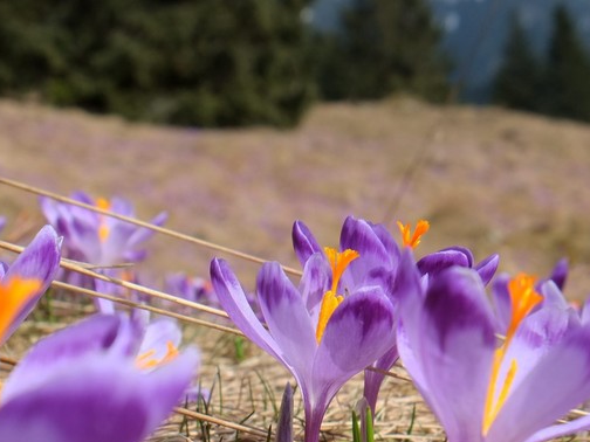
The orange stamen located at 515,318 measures 0.5 centimeters across.
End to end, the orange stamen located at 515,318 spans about 3.3 centimeters.
